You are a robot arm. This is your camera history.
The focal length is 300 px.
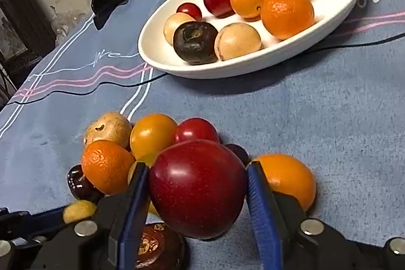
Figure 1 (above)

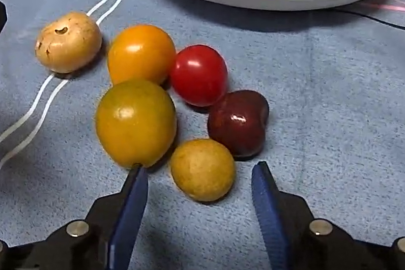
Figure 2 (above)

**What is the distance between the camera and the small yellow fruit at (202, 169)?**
Approximately 11.7 cm.

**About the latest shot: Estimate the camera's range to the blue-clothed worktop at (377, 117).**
Approximately 14.1 cm.

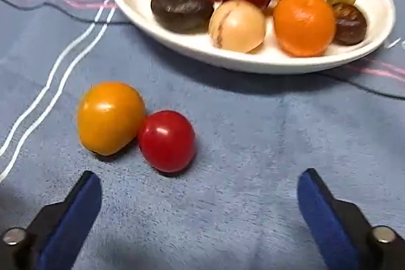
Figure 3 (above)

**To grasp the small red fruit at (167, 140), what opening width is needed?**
Approximately 2.9 cm.

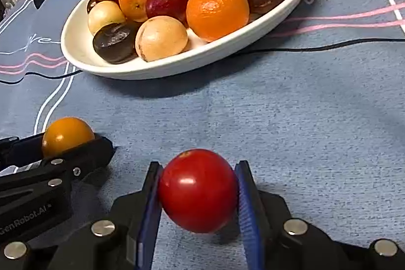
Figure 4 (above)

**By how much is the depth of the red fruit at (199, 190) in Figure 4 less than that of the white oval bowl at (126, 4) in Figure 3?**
11.4 cm.

